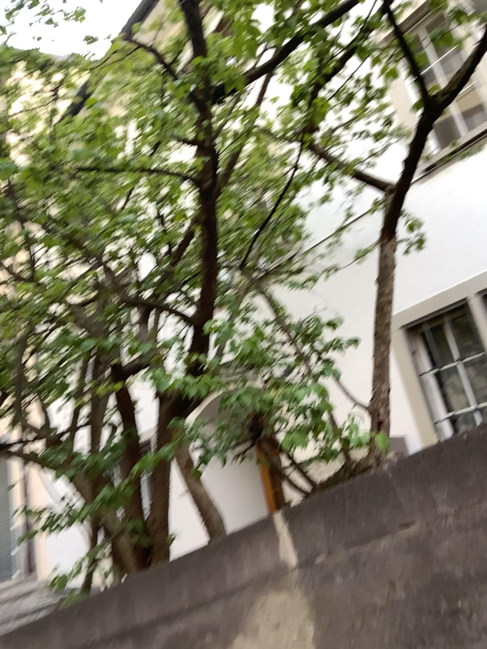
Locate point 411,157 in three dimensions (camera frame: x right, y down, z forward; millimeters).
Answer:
(557, -554, 1816)

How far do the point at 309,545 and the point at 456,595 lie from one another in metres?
0.37

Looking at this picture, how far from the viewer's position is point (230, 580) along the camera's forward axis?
1517mm

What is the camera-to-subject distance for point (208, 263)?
207 centimetres

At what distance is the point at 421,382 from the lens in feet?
15.7

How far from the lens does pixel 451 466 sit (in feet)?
4.04

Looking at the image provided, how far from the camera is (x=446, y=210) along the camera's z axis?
4.59 m

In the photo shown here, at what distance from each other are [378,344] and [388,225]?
45 cm

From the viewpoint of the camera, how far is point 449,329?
15.0 ft

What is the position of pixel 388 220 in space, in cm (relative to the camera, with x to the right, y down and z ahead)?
(54, -38, 204)

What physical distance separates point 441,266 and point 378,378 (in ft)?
9.82

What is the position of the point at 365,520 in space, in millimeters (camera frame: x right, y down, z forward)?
(295, 481, 1326)

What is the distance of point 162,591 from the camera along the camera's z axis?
5.43 feet

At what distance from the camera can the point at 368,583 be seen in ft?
4.23

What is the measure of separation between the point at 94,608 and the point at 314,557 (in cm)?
90

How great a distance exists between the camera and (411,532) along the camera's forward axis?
1257 millimetres

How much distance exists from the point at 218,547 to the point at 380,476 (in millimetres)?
543
